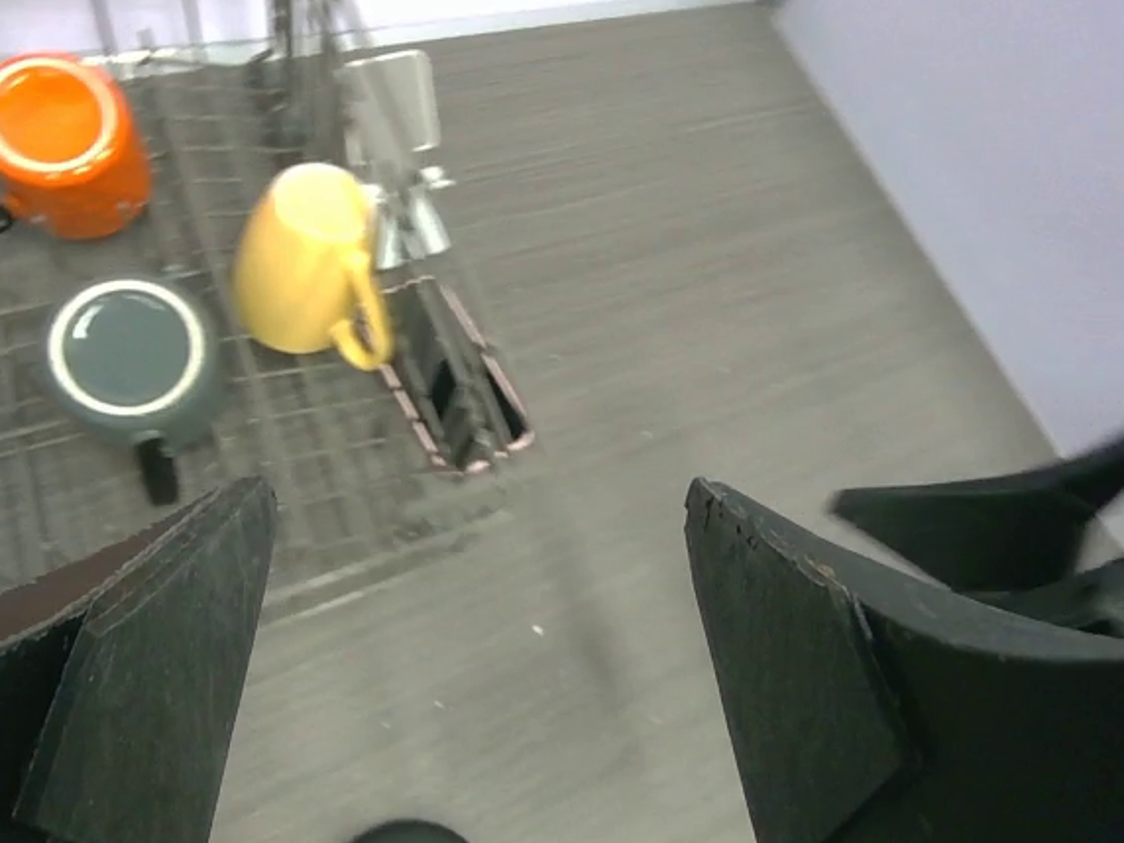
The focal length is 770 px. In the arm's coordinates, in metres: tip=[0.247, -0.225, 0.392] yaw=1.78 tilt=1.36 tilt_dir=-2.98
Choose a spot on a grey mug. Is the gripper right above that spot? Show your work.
Grey mug: pixel (132, 354)
Going straight down, the gripper lands at: (344, 700)
Gap right in the image ≈ -0.129 m
Gap up in the image ≈ 0.146 m
Image right, in the arm's axes = (cos(yaw), sin(yaw)) = (cos(1.78), sin(1.78)) = (-0.208, 0.978)
Image up, in the arm's axes = (-sin(yaw), cos(yaw)) = (-0.978, -0.208)
Move = gap right × image right + gap up × image up = -0.129 × (-0.208, 0.978) + 0.146 × (-0.978, -0.208) = (-0.116, -0.157) m
Target = tip + move = (0.247, -0.225) + (-0.116, -0.157) = (0.131, -0.382) m
Length of the move = √((-0.116)² + (-0.157)²) = 0.195 m
Lined up (within 0.02 m)? 0.195 ≥ 0.02, so no
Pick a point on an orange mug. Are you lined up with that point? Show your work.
Orange mug: pixel (54, 140)
Going straight down, the gripper lands at: (344, 700)
Gap right in the image ≈ -0.201 m
Gap up in the image ≈ 0.285 m
Image right, in the arm's axes = (cos(yaw), sin(yaw)) = (cos(1.78), sin(1.78)) = (-0.208, 0.978)
Image up, in the arm's axes = (-sin(yaw), cos(yaw)) = (-0.978, -0.208)
Move = gap right × image right + gap up × image up = -0.201 × (-0.208, 0.978) + 0.285 × (-0.978, -0.208) = (-0.237, -0.256) m
Target = tip + move = (0.247, -0.225) + (-0.237, -0.256) = (0.010, -0.481) m
Length of the move = √((-0.237)² + (-0.256)²) = 0.349 m
Lined up (within 0.02 m)? 0.349 ≥ 0.02, so no
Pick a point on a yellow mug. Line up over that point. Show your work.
Yellow mug: pixel (309, 262)
Going straight down, the gripper lands at: (344, 700)
Gap right in the image ≈ -0.048 m
Gap up in the image ≈ 0.211 m
Image right, in the arm's axes = (cos(yaw), sin(yaw)) = (cos(1.78), sin(1.78)) = (-0.208, 0.978)
Image up, in the arm's axes = (-sin(yaw), cos(yaw)) = (-0.978, -0.208)
Move = gap right × image right + gap up × image up = -0.048 × (-0.208, 0.978) + 0.211 × (-0.978, -0.208) = (-0.196, -0.091) m
Target = tip + move = (0.247, -0.225) + (-0.196, -0.091) = (0.051, -0.316) m
Length of the move = √((-0.196)² + (-0.091)²) = 0.216 m
Lined up before the move (within 0.02 m)? 0.216 ≥ 0.02, so no
